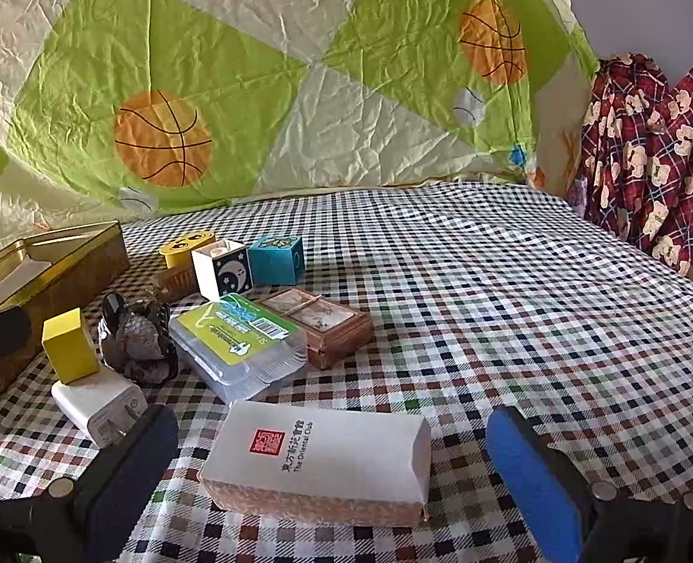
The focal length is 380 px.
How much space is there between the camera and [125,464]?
2.72 inches

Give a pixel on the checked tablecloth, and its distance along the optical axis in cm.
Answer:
(510, 308), 24.4 cm

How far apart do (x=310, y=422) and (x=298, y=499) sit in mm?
31

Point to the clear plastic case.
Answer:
(239, 347)

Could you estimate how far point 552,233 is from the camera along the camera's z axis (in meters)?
0.39

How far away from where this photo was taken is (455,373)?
186mm

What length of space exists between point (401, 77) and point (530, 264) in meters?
0.36

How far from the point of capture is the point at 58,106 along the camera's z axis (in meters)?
0.41

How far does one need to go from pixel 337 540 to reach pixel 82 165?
61.1cm

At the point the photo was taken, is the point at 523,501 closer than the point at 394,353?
Yes

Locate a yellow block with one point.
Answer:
(71, 345)

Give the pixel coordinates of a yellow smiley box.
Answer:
(185, 248)

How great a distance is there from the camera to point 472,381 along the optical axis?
0.584ft

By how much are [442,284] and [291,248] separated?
11.9 cm

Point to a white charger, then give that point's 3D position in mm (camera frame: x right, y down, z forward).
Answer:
(99, 405), at (-116, 57, 141)

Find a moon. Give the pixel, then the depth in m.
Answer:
(223, 268), 0.255 m

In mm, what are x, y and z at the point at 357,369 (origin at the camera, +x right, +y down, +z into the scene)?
(6, 46, 194)

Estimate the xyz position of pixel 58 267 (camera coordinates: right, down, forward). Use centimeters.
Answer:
(-24.0, -1.5, 24.6)

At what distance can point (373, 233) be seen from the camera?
0.40 metres

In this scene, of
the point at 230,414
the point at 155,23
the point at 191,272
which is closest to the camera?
the point at 230,414

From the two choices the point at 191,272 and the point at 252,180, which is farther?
the point at 252,180

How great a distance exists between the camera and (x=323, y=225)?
442mm

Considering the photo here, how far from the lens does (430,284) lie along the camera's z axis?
287 mm
